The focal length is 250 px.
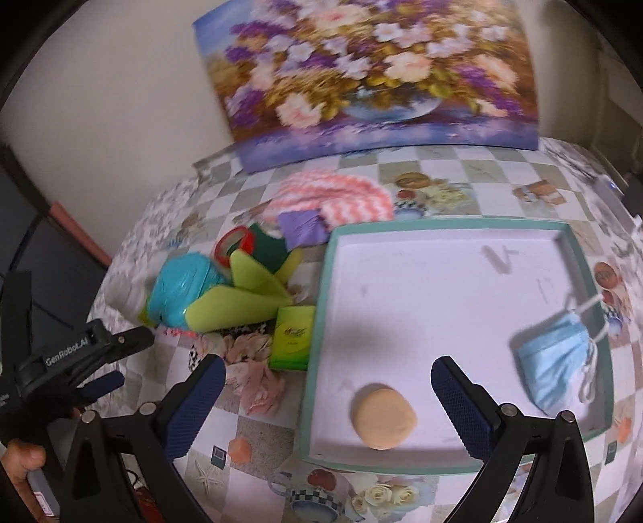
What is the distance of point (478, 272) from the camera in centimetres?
21.8

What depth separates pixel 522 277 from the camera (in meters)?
0.198

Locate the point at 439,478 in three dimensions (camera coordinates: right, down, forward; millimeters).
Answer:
(94, 161, 140)

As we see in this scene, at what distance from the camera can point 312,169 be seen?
39.9 centimetres

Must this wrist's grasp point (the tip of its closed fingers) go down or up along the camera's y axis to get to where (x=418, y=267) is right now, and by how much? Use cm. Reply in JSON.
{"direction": "up", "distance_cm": 5.3}

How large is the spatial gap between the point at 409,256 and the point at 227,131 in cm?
52.6

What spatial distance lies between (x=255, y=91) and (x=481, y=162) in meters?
0.405

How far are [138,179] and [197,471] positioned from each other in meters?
0.879

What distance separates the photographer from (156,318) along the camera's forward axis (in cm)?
21.2

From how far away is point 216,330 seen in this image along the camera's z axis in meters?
0.220

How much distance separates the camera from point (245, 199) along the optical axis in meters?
0.416

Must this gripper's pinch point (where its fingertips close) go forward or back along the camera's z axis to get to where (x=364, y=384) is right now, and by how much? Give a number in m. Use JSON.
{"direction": "forward", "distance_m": 0.073}

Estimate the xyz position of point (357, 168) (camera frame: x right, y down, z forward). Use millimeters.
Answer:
(51, -184, 362)

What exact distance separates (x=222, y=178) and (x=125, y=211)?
66.4 cm

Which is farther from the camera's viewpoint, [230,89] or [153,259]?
[153,259]

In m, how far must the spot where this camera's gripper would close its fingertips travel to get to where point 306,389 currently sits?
0.079

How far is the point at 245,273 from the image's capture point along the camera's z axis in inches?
9.82

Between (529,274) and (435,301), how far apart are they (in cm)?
11.7

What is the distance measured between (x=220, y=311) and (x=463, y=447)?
24.2 cm

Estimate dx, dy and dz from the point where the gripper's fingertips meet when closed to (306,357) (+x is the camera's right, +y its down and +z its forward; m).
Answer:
(-0.018, 0.028, 0.079)

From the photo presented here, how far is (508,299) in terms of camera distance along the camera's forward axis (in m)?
0.194

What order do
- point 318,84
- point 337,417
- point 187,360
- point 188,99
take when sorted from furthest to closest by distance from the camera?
point 188,99
point 318,84
point 187,360
point 337,417

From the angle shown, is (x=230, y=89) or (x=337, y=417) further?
(x=230, y=89)

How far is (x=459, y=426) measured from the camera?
7.2 cm

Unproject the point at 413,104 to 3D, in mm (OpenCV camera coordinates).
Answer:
(143, -291, 306)

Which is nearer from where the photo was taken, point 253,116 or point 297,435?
point 297,435

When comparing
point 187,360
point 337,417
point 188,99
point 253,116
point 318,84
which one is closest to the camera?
point 337,417
